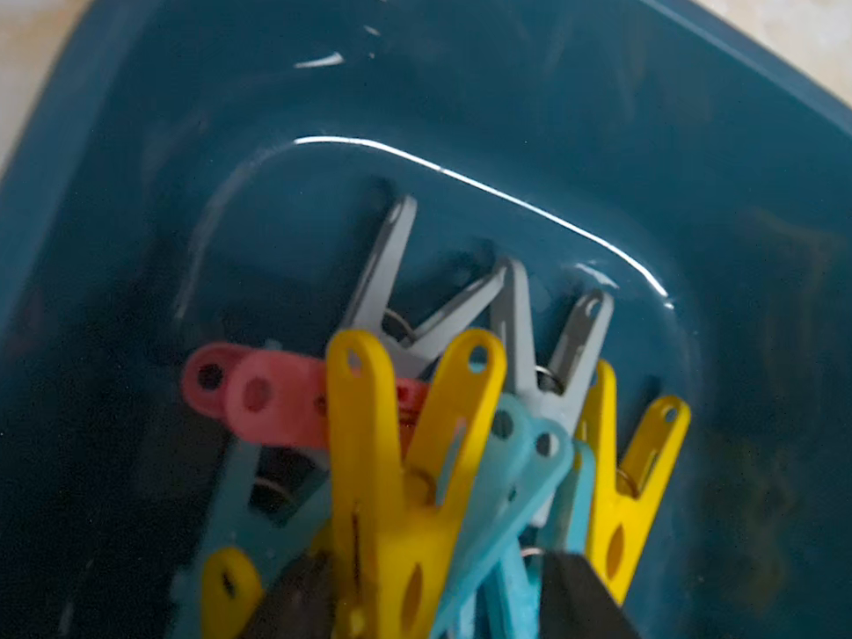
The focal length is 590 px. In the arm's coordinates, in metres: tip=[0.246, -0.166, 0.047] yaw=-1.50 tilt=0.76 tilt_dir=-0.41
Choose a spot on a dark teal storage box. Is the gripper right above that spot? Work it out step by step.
Dark teal storage box: pixel (362, 36)
Going straight down, the gripper lands at: (433, 587)
Error right in the image ~ -0.014 m
Error up in the image ~ 0.087 m
Image right, in the arm's axes = (cos(yaw), sin(yaw)) = (cos(-1.50), sin(-1.50)) = (0.071, -0.997)
Image up, in the arm's axes = (-sin(yaw), cos(yaw)) = (0.997, 0.071)
Move = error right * image right + error up * image up = -0.014 * (0.071, -0.997) + 0.087 * (0.997, 0.071) = (0.086, 0.020) m
Goal = tip + move = (0.246, -0.166) + (0.086, 0.020) = (0.332, -0.146) m
Distance to move = sqrt(0.086**2 + 0.020**2) = 0.088 m
Lined up (within 0.02 m)? 0.088 >= 0.02, so no
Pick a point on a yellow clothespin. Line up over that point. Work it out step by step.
Yellow clothespin: pixel (397, 519)
Going straight down, the gripper lands at: (433, 587)
Error right in the image ~ -0.009 m
Error up in the image ~ 0.012 m
Image right, in the arm's axes = (cos(yaw), sin(yaw)) = (cos(-1.50), sin(-1.50)) = (0.071, -0.997)
Image up, in the arm's axes = (-sin(yaw), cos(yaw)) = (0.997, 0.071)
Move = error right * image right + error up * image up = -0.009 * (0.071, -0.997) + 0.012 * (0.997, 0.071) = (0.011, 0.010) m
Goal = tip + move = (0.246, -0.166) + (0.011, 0.010) = (0.257, -0.156) m
Distance to move = sqrt(0.011**2 + 0.010**2) = 0.015 m
Already lined up (within 0.02 m)? 0.015 < 0.02, so yes
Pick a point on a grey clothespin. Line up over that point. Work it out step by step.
Grey clothespin: pixel (415, 352)
Going straight down, the gripper lands at: (433, 587)
Error right in the image ~ 0.006 m (as if seen from straight overhead; perspective puts the point's pixel left of the landing spot)
Error up in the image ~ 0.036 m
Image right, in the arm's axes = (cos(yaw), sin(yaw)) = (cos(-1.50), sin(-1.50)) = (0.071, -0.997)
Image up, in the arm's axes = (-sin(yaw), cos(yaw)) = (0.997, 0.071)
Move = error right * image right + error up * image up = 0.006 * (0.071, -0.997) + 0.036 * (0.997, 0.071) = (0.036, -0.003) m
Goal = tip + move = (0.246, -0.166) + (0.036, -0.003) = (0.282, -0.169) m
Distance to move = sqrt(0.036**2 + (-0.003)**2) = 0.036 m
Already lined up (within 0.02 m)? 0.036 >= 0.02, so no
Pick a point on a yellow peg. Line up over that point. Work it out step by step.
Yellow peg: pixel (631, 483)
Going straight down, the gripper lands at: (433, 587)
Error right in the image ~ 0.066 m
Error up in the image ~ 0.006 m
Image right, in the arm's axes = (cos(yaw), sin(yaw)) = (cos(-1.50), sin(-1.50)) = (0.071, -0.997)
Image up, in the arm's axes = (-sin(yaw), cos(yaw)) = (0.997, 0.071)
Move = error right * image right + error up * image up = 0.066 * (0.071, -0.997) + 0.006 * (0.997, 0.071) = (0.011, -0.065) m
Goal = tip + move = (0.246, -0.166) + (0.011, -0.065) = (0.257, -0.231) m
Distance to move = sqrt(0.011**2 + (-0.065)**2) = 0.066 m
Already lined up (within 0.02 m)? 0.066 >= 0.02, so no
